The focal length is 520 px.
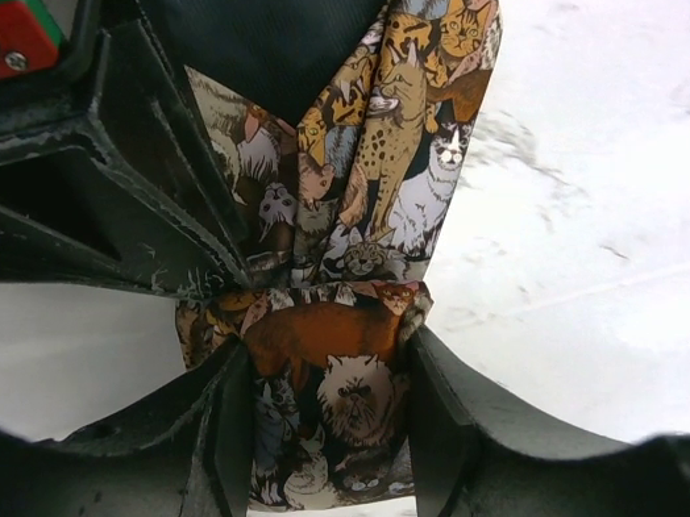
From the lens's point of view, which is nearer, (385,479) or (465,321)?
(385,479)

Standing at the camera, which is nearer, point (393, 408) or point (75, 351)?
point (393, 408)

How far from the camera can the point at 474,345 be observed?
0.181m

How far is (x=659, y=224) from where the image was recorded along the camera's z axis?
18.1 centimetres

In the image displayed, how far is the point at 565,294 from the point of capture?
182 mm

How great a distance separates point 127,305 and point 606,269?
160 millimetres

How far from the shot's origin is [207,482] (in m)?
0.085

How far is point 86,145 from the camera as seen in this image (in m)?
0.062

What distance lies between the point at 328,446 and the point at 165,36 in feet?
0.315

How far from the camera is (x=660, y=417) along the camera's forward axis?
0.209m

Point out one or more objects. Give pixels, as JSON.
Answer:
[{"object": "tie", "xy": [397, 163]}]

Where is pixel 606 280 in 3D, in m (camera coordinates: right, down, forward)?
(0.093, 0.008, 0.183)

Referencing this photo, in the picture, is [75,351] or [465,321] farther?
[465,321]

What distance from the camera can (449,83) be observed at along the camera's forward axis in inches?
5.39

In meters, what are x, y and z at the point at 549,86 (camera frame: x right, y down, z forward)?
(0.062, -0.052, 0.158)

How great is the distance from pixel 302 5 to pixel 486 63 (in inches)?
2.01

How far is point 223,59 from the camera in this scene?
0.450 feet

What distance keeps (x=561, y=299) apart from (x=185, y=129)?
0.138 m
